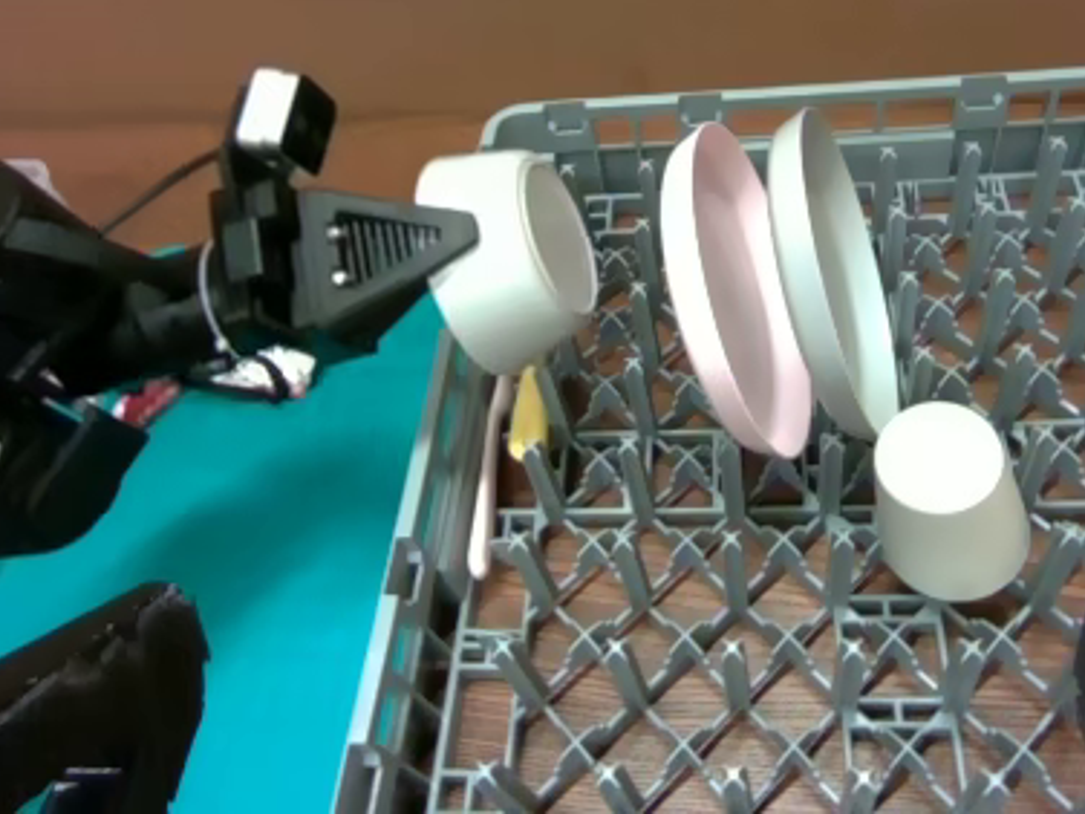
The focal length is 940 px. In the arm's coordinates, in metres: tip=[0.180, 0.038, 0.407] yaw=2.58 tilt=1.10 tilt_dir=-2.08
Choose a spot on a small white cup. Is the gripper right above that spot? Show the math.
Small white cup: at (515, 292)
Where the gripper would land: below the image
Offset right in the image ≈ -0.087 m
Offset up in the image ≈ 0.240 m
Image right, in the arm's axes = (cos(yaw), sin(yaw)) = (cos(2.58), sin(2.58)) = (-0.846, 0.533)
Image up, in the arm's axes = (-sin(yaw), cos(yaw)) = (-0.533, -0.846)
Move = offset right × image right + offset up × image up = -0.087 × (-0.846, 0.533) + 0.240 × (-0.533, -0.846) = (-0.054, -0.249) m
Goal = tip + move = (0.180, 0.038) + (-0.054, -0.249) = (0.126, -0.211) m
Length of the move = √((-0.054)² + (-0.249)²) = 0.255 m
Lined up (within 0.02 m)? 0.255 ≥ 0.02, so no
